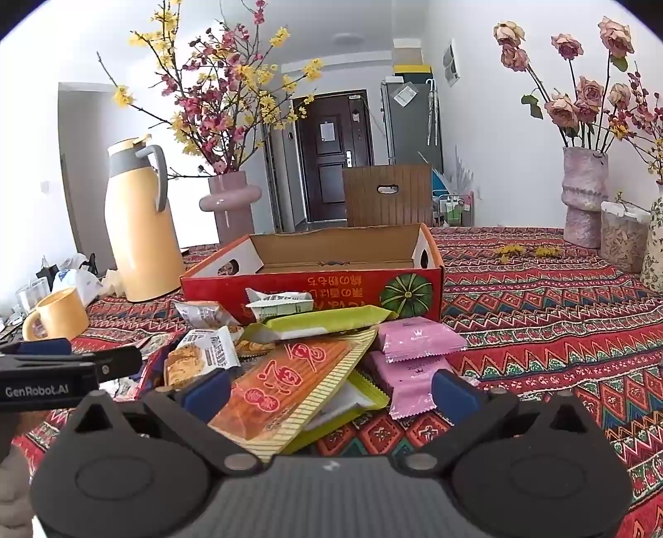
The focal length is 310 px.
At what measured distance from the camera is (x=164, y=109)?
2.34 metres

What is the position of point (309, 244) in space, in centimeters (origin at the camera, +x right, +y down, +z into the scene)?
(-4.1, -9.8, 54.8)

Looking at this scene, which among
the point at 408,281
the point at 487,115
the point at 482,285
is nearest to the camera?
the point at 408,281

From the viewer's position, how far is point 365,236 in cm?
52.2

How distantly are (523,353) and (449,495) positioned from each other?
27.7cm

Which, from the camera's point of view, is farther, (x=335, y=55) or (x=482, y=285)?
(x=335, y=55)

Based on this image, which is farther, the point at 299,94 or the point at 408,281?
the point at 299,94

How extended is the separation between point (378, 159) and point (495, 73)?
3476 mm

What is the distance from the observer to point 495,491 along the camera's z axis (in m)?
0.04

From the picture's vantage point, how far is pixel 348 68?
3639mm

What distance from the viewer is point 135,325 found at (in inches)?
16.42

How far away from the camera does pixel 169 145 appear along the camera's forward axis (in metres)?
2.49

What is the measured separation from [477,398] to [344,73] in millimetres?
4953

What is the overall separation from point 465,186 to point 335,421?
2308 millimetres

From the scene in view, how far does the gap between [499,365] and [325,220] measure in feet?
15.59

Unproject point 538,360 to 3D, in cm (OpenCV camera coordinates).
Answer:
(20.0, 6.0, 24.7)

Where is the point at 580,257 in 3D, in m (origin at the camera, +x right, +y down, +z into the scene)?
(0.517, -0.086, 0.483)

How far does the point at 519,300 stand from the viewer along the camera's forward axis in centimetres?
35.9

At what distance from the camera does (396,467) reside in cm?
5.2

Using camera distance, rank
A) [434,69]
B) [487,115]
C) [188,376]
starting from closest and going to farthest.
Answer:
[188,376]
[487,115]
[434,69]

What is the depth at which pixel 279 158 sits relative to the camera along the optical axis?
375.6 centimetres

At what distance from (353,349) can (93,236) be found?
4.30 metres

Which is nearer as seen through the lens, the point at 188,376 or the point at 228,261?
the point at 188,376
